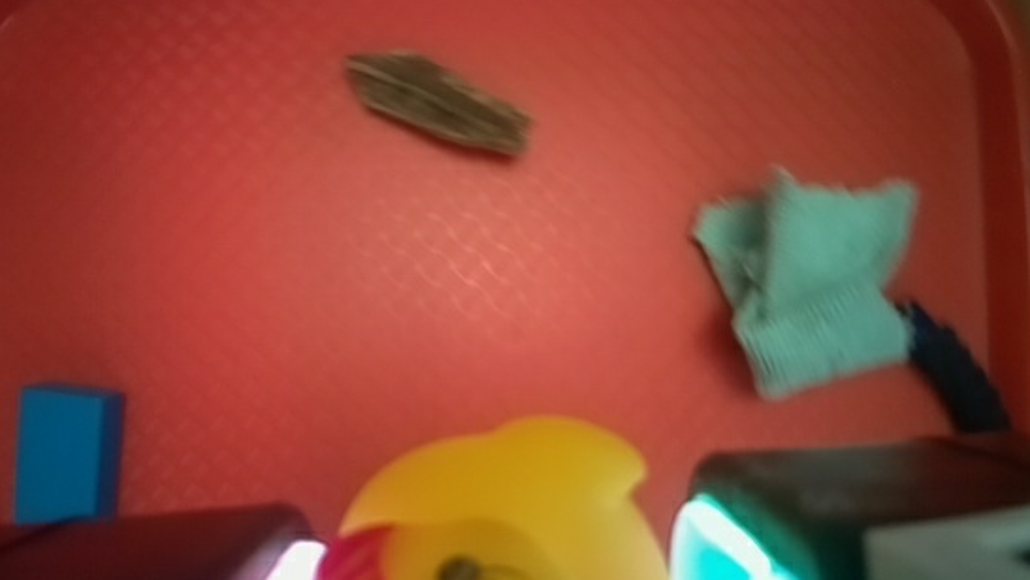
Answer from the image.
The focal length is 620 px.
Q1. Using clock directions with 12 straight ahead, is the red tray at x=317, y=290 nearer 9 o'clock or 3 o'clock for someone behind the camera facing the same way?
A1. 9 o'clock.

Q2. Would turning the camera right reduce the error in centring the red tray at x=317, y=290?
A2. No.

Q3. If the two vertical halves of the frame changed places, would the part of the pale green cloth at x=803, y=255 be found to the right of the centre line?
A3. No.

